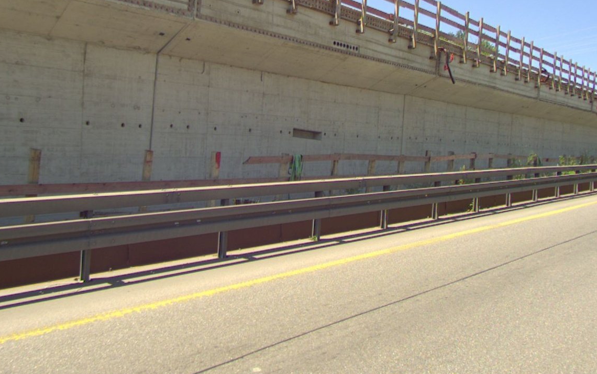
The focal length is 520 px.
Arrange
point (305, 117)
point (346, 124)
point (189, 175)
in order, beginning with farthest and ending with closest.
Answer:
point (346, 124) → point (305, 117) → point (189, 175)

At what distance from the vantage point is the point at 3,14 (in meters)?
7.51

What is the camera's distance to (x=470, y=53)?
60.4 feet

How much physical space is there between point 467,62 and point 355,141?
19.3 feet

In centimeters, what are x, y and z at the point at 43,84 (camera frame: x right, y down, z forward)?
(-437, -168, 833)

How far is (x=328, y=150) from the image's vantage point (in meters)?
14.7

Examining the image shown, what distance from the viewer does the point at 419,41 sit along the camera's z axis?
15.9m

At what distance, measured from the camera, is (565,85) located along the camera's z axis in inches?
1063

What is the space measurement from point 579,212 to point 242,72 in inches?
327

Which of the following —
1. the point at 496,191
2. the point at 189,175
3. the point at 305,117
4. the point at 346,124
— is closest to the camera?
the point at 189,175

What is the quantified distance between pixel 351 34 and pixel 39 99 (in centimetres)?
792

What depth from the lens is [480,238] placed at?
29.5 ft

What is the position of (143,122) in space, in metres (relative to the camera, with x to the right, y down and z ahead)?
(-3.09, -1.22, 9.98)

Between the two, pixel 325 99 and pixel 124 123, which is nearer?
pixel 124 123

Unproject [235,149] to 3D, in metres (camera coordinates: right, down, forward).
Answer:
(-1.48, -0.83, 12.03)

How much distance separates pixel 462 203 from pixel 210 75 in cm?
700

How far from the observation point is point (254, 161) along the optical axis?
402 inches

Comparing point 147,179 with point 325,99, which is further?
point 325,99

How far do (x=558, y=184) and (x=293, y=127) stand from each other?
8.08m

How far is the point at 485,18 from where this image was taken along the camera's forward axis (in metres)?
19.1

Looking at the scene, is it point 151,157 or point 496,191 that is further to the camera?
point 496,191

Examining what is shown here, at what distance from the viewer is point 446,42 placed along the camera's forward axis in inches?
672

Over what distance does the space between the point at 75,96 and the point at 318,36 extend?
5985 millimetres
